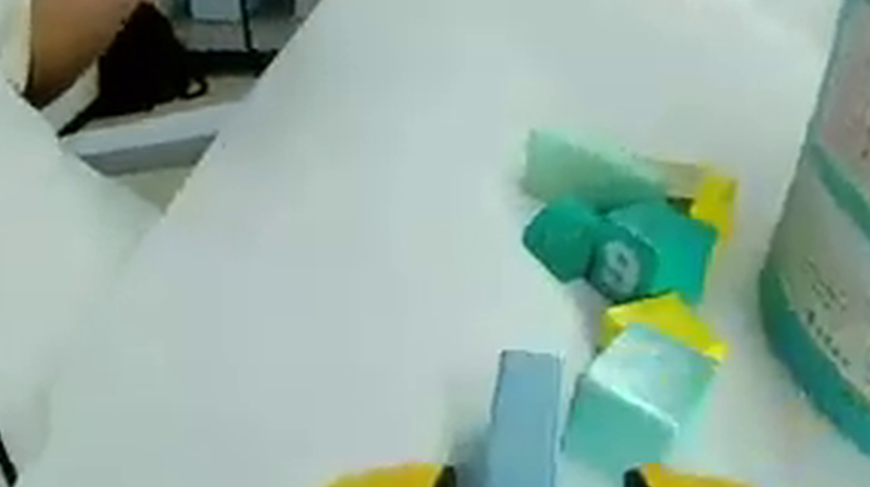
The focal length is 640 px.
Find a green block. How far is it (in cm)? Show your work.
Location: (564, 238)
Edges: (542, 262), (593, 210)
Apparent size = √((593 - 542)² + (262 - 210)²) = 73 px
Real size ≈ 2.7 cm
Depth = focal length × real size / apparent size = 640 × 2.7 / 73 = 23.7 cm
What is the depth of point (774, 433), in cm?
17.2
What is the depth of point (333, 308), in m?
0.20
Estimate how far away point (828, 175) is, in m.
0.18
